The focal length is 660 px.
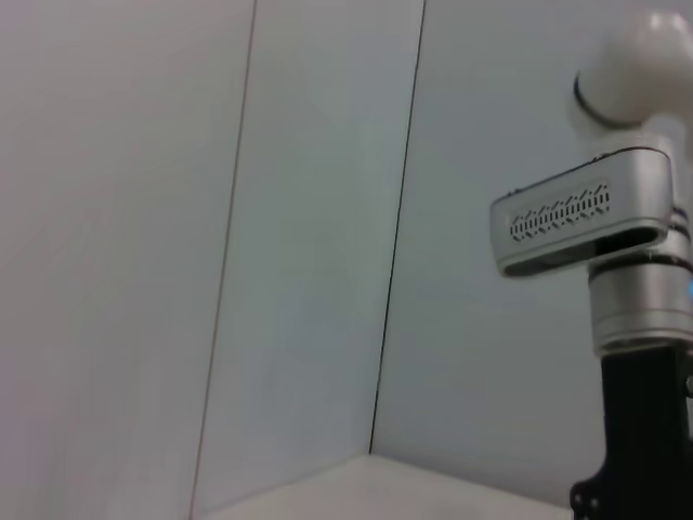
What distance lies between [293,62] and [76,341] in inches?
14.78

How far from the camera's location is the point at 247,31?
2.080ft

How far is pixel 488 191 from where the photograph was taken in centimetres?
93.5

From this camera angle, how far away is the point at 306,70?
73.3cm

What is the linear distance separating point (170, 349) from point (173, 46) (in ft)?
0.85

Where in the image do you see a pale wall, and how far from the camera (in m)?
[315, 217], 0.782 m

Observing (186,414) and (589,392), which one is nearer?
(186,414)

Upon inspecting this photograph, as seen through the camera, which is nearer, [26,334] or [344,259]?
[26,334]

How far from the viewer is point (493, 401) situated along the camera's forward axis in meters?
0.91

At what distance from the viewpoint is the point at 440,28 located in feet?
3.22

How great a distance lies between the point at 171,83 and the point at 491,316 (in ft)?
1.82

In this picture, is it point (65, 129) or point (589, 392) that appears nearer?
point (65, 129)

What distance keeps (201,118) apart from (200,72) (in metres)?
0.04

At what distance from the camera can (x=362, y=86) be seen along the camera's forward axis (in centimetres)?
85.0

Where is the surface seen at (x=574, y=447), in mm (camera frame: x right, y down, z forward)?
(303, 238, 857)

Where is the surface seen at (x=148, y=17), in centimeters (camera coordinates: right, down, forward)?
(-14.9, -19.3, 52.3)

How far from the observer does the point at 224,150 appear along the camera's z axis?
623 mm

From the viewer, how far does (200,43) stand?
57.9cm
